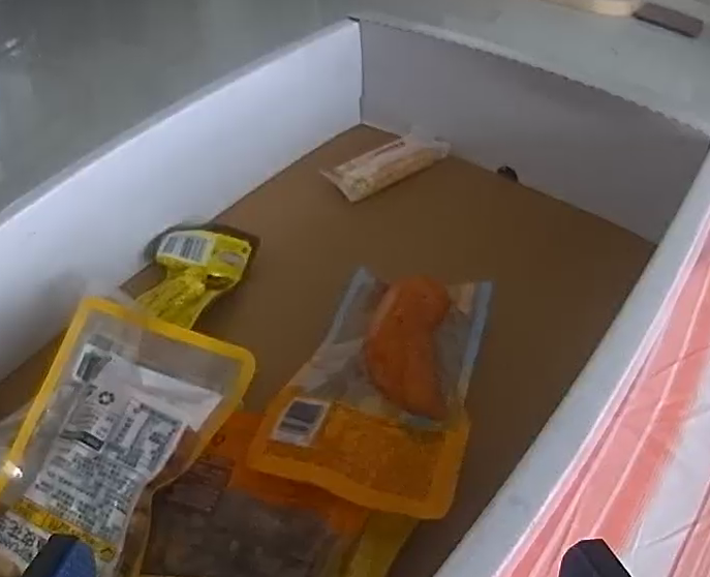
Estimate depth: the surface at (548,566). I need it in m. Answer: Close to 0.261 m.
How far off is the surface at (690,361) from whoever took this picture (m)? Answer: Its depth is about 0.342 m.
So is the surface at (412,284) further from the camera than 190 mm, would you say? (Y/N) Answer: Y.
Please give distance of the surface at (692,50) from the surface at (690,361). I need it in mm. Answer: Around 2098 mm.
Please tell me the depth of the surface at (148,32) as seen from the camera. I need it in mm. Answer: Around 2306 mm.
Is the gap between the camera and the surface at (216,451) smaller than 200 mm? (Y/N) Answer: N.
